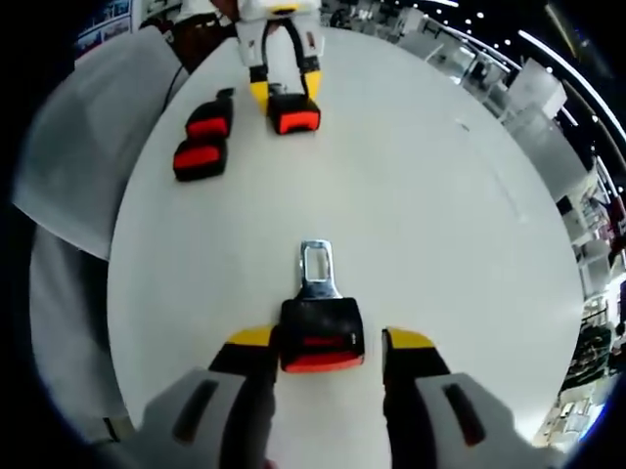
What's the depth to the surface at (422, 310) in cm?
approximately 15.1 cm
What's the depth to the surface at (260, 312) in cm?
approximately 13.4 cm
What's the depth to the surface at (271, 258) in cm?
approximately 15.1 cm
